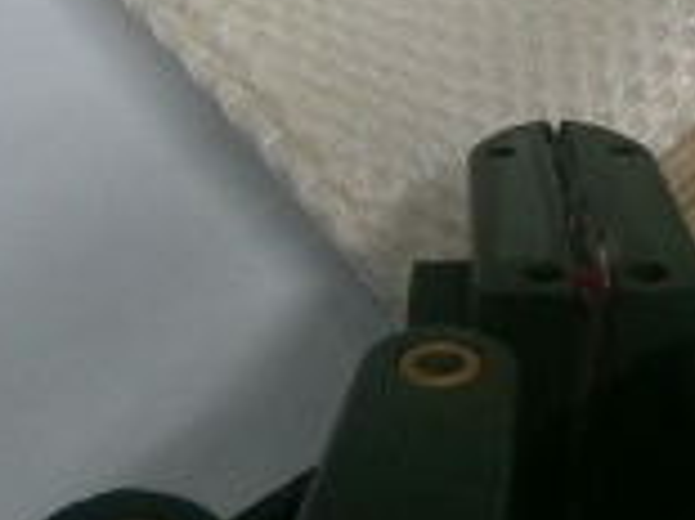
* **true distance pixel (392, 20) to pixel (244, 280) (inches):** 1.4
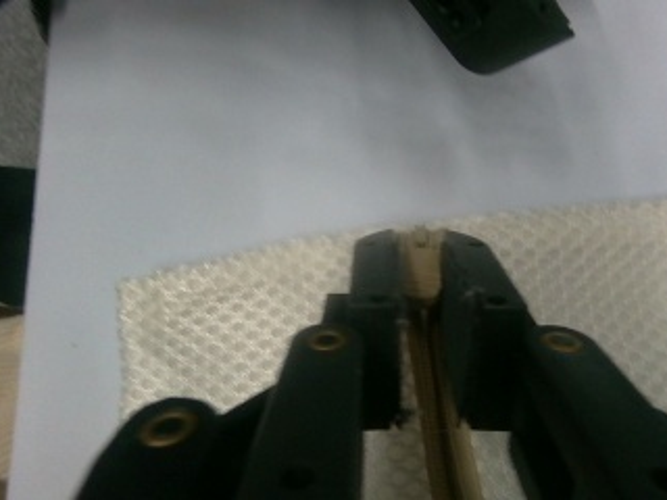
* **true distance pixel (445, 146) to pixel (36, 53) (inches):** 54.0
